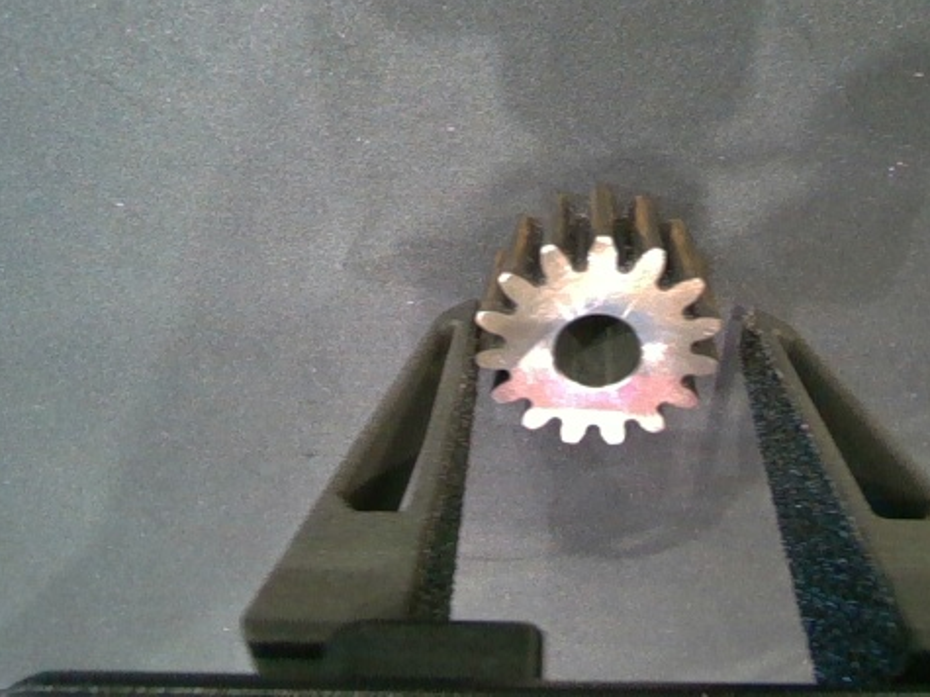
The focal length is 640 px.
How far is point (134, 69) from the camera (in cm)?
10.7
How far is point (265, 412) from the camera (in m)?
0.148
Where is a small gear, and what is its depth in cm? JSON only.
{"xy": [572, 316], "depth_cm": 10.6}
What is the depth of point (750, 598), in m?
0.182
